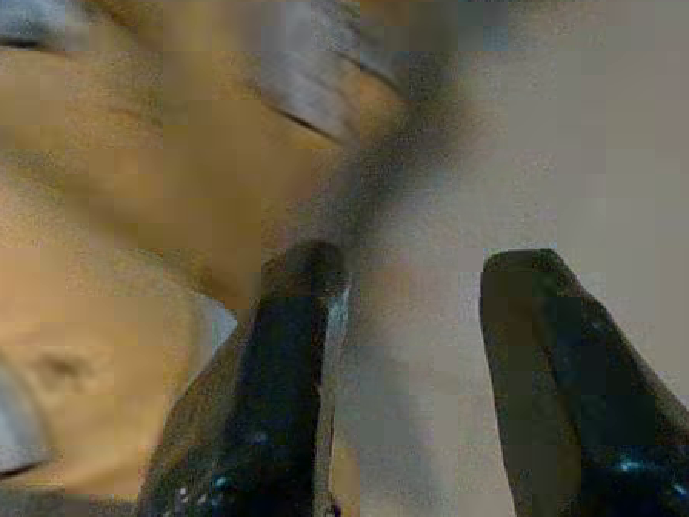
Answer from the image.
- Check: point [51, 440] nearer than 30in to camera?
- Yes.
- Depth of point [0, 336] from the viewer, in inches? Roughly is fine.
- About 15in.
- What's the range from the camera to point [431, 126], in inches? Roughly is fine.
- About 35in.
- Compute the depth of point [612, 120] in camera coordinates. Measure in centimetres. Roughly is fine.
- About 83cm.
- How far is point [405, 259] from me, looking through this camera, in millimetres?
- About 810mm.
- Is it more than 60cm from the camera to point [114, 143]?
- No.
